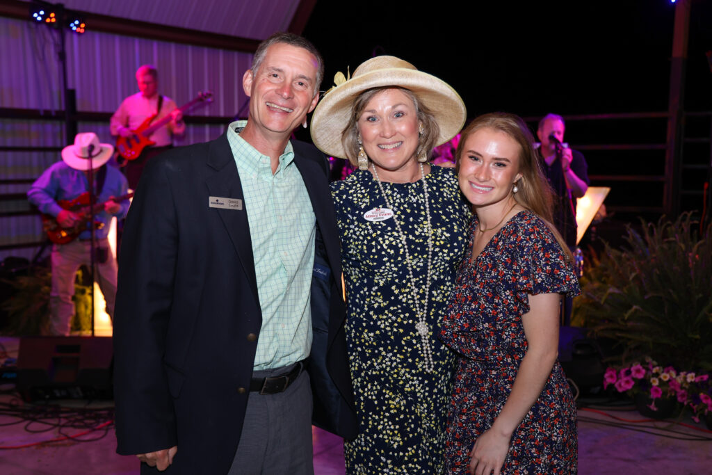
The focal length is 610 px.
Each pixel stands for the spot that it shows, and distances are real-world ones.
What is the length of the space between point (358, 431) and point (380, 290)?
1.68ft

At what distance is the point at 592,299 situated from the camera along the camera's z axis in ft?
17.1

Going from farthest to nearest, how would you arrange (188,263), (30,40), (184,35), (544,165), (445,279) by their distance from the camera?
1. (184,35)
2. (30,40)
3. (544,165)
4. (445,279)
5. (188,263)

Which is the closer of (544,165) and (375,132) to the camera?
(375,132)

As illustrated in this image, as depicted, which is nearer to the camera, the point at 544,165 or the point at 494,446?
the point at 494,446

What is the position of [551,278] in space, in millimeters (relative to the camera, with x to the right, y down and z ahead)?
(591, 124, 1853)

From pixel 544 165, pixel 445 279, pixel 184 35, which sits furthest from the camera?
pixel 184 35

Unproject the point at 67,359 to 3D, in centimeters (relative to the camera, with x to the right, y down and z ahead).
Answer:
(-216, 92, 458)

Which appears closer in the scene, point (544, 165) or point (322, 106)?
point (322, 106)

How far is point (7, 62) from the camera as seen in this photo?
7.67 meters

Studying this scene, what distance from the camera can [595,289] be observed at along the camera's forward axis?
16.8ft

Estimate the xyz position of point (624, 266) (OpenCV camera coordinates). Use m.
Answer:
(2.08, 0.22, 4.74)

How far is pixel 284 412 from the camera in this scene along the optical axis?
1922mm

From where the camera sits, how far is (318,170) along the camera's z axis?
217 cm

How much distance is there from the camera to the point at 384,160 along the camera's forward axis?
229 cm

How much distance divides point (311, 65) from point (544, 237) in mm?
946

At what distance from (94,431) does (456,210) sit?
3.13 m

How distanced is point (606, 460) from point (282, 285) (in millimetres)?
2722

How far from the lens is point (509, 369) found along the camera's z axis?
198cm

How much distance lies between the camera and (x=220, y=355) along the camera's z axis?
5.77 ft

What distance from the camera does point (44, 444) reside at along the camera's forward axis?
3.91 metres

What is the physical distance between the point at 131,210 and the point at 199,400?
57 cm

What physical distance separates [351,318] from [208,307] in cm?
68
